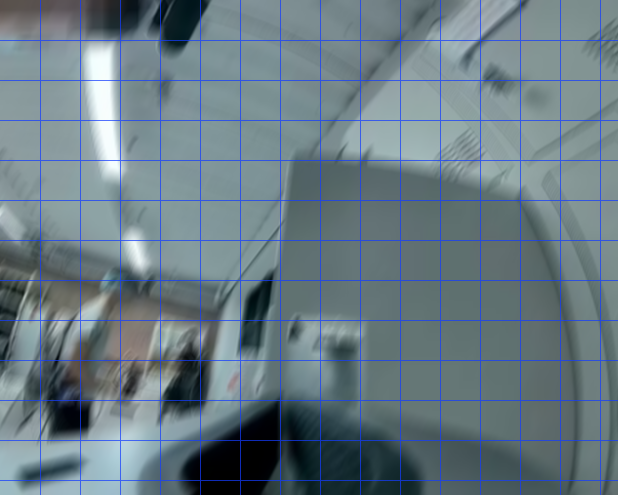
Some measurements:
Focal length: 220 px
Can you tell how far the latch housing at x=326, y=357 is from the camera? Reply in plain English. Maybe 0.12 meters.
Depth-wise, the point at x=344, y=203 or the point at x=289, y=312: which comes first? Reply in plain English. The closer one is the point at x=289, y=312.
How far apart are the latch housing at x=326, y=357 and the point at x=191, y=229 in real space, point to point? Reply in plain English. About 3.11 meters apart.
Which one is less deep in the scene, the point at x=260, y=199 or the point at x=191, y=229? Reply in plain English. I'd say the point at x=260, y=199.
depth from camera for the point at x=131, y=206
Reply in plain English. Roughly 2.32 meters from the viewpoint.
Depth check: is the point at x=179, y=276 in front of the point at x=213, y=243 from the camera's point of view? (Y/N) N
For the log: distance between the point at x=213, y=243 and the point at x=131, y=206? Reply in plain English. Roughly 1.23 meters in a straight line.
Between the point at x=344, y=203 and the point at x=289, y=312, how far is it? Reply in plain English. roughly 0.08 meters
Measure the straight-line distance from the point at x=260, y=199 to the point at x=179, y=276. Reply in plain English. Just about 2.94 meters.
